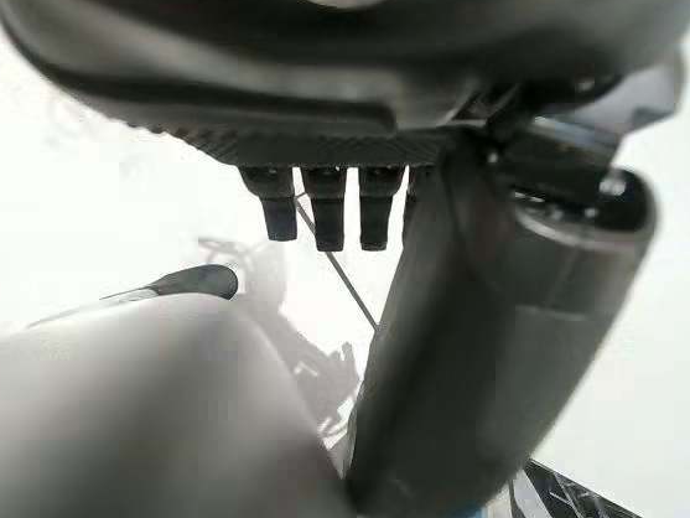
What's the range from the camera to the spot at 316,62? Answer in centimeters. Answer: 4.9 centimeters
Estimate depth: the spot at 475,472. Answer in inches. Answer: 2.7 inches
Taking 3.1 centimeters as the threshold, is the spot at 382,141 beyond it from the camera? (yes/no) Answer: yes
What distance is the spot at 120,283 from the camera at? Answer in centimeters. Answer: 55.8 centimeters
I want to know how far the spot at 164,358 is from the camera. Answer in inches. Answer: 5.2 inches
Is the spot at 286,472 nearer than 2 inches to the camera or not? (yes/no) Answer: no
